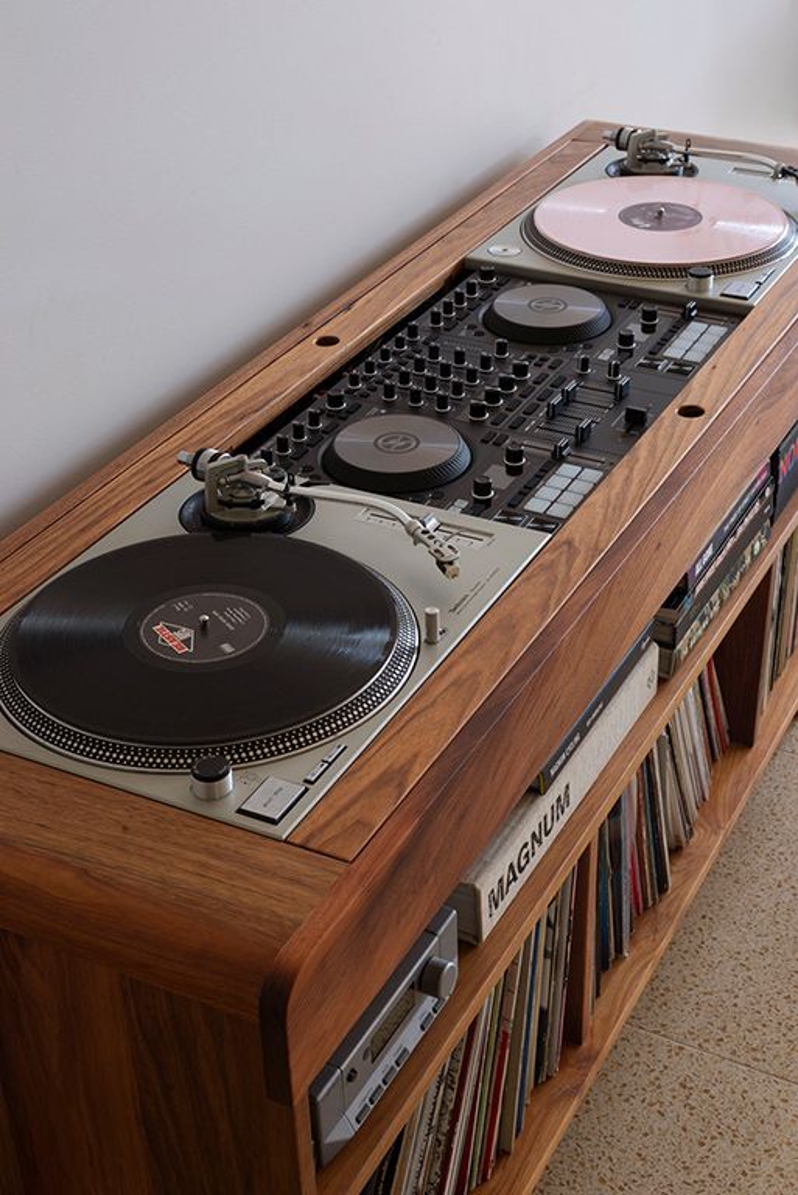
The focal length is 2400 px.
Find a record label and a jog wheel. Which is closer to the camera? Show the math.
Record label: at (204, 627), depth ≈ 199.3 cm
Jog wheel: at (397, 455), depth ≈ 224.1 cm
Compare the depths: 199.3 < 224.1
Closer: record label
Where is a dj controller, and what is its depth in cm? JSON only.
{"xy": [500, 397], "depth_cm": 235.3}
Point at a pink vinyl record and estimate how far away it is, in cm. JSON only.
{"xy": [661, 221], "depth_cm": 266.9}
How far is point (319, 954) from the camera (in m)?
1.764
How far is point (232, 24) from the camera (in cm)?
237.0
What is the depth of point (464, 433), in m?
2.304
